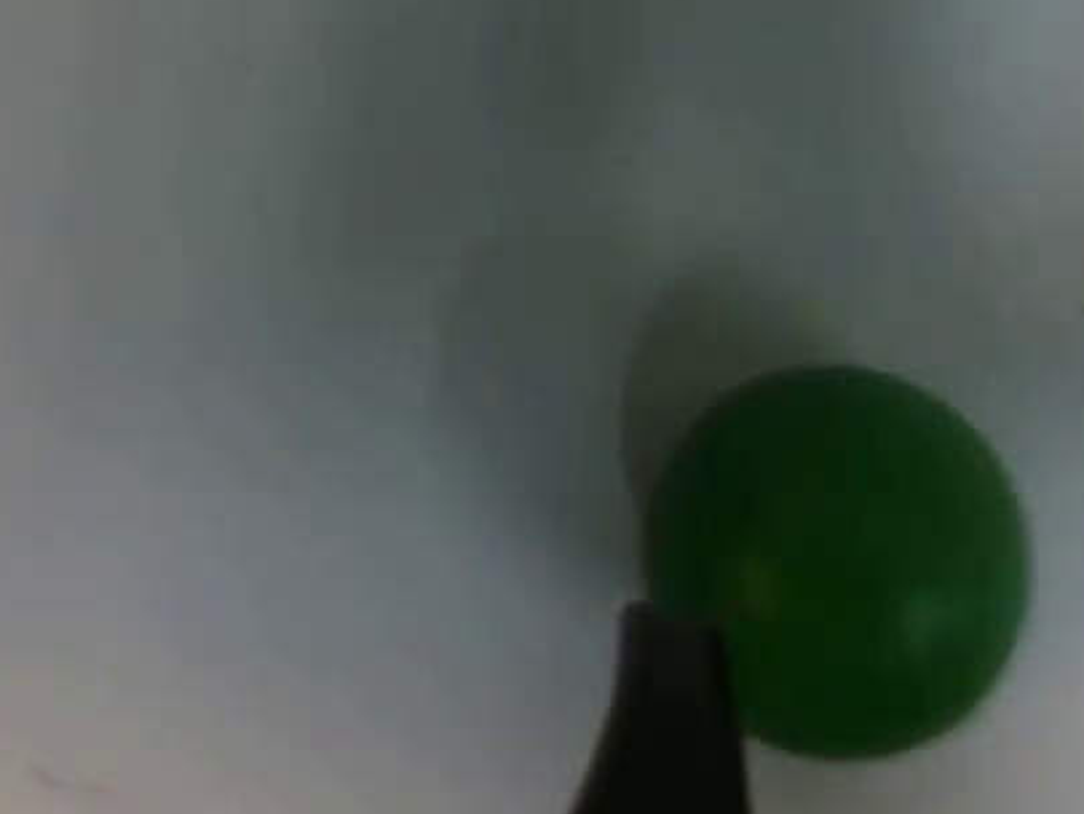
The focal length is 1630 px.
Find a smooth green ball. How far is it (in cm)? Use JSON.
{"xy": [836, 518], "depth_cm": 17.0}
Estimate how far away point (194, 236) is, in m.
0.215
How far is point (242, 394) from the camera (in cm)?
21.7
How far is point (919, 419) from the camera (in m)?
0.177
